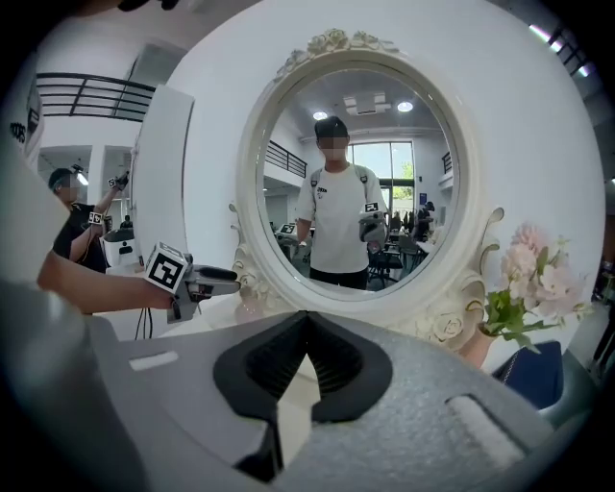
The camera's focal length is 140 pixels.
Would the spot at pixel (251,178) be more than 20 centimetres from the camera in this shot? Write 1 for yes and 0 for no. 1
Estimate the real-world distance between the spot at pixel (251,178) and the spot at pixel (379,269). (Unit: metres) 2.622 metres.
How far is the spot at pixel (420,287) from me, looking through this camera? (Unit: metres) 0.215 metres.
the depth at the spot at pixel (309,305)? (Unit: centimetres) 31.5 centimetres.
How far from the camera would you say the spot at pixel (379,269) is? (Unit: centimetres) 244.9 centimetres.
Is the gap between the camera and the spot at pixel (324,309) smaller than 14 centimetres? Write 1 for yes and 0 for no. 0
